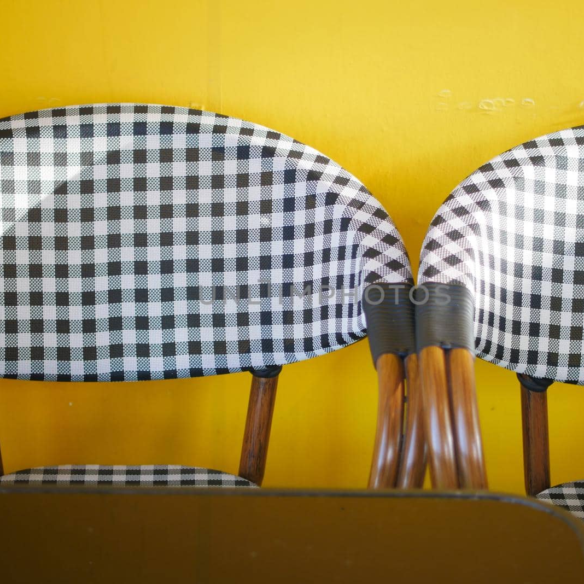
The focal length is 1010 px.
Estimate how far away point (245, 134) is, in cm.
115.6
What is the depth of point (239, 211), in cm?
116.0
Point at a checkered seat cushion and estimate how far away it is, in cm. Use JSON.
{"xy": [126, 477], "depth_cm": 115.2}
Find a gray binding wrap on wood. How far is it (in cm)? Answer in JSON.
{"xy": [389, 318], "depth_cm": 95.8}
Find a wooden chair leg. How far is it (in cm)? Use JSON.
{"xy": [437, 419], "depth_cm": 83.6}
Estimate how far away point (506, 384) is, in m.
1.358
